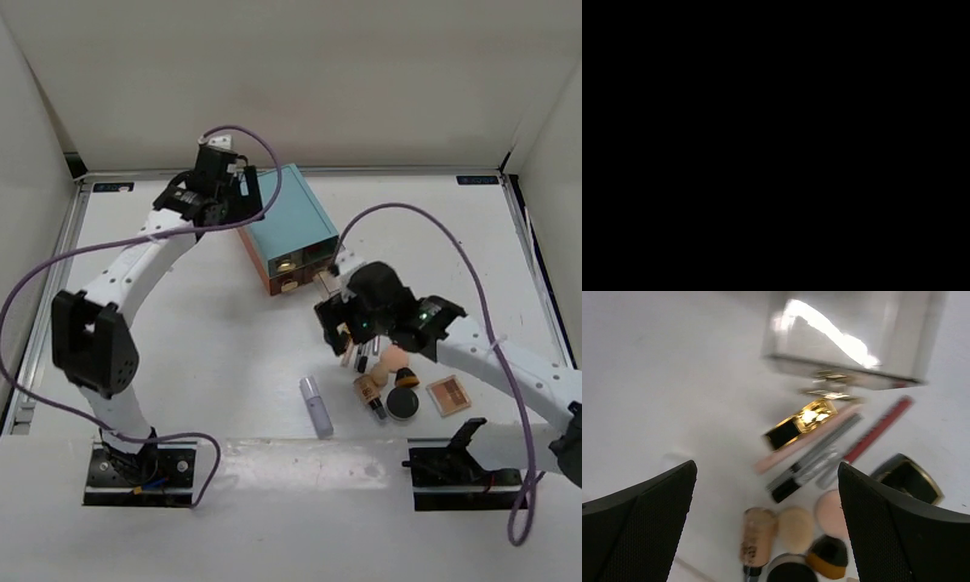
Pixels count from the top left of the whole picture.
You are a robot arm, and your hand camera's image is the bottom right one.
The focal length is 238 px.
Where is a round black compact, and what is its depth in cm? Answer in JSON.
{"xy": [791, 573], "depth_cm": 25.8}
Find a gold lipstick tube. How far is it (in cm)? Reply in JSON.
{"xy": [800, 423], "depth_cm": 24.0}
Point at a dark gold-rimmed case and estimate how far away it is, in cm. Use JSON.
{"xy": [906, 479], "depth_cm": 24.5}
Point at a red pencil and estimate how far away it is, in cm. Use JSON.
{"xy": [879, 429], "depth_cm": 25.0}
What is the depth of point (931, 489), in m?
0.245
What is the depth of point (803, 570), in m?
0.258
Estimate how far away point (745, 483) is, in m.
0.273
